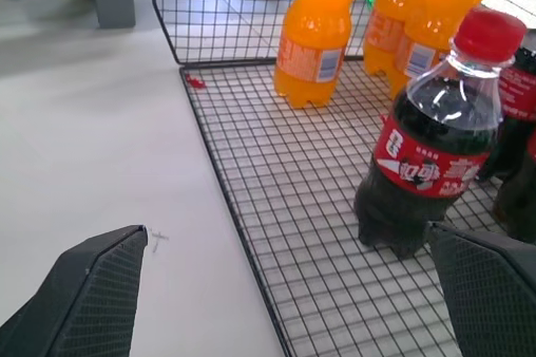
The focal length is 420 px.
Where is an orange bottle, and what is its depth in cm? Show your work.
Pixel: (318, 21)
Endpoints: (282, 25), (349, 39)
Size in the image = √((349 - 282)² + (39 - 25)²) = 68 px
True size ≈ 5.9 cm
Distance = focal length · true size / size in the image = 420 · 5.9 / 68 = 36.4 cm
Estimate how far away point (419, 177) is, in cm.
24.7
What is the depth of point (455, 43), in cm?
21.6
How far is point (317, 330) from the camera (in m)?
0.248
